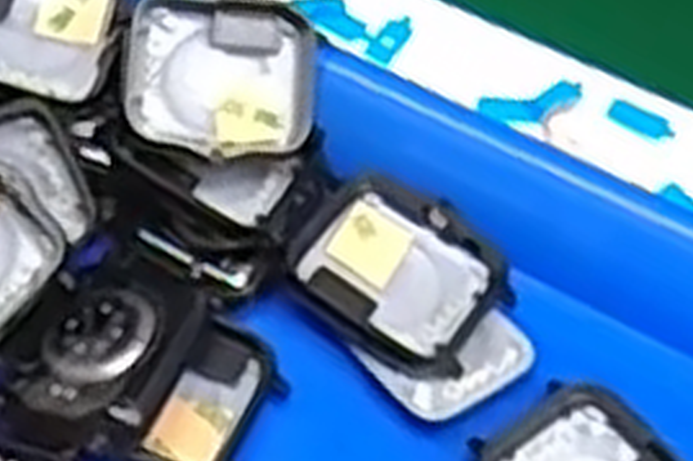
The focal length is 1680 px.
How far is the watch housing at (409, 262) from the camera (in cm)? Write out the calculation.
Edge pixels: (314, 214), (476, 328)
Real size ≈ 4.4 cm
Size in pixels = √((476 - 314)² + (328 - 214)²) = 198 px
Depth = focal length · real size / size in pixels = 1680 · 4.4 / 198 = 37.3 cm
